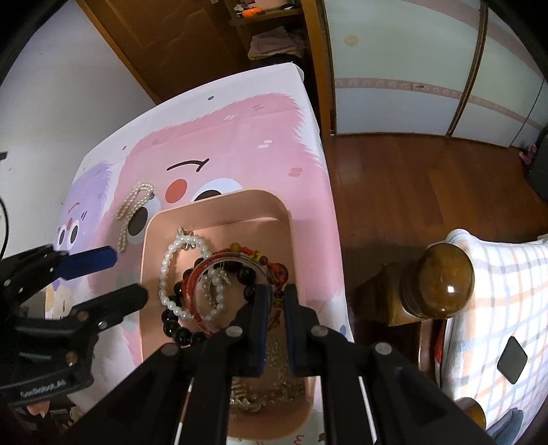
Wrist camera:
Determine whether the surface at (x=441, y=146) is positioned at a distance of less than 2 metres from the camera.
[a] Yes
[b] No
a
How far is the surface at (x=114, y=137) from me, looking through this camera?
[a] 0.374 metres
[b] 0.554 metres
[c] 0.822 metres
a
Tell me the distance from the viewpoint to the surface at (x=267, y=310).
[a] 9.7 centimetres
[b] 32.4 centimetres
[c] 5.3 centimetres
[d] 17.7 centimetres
a
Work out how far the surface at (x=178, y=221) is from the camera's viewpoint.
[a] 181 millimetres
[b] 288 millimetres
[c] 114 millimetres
a
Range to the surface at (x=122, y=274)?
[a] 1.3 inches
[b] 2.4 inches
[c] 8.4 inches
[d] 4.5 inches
c
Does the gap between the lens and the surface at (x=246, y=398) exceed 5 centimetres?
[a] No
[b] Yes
b
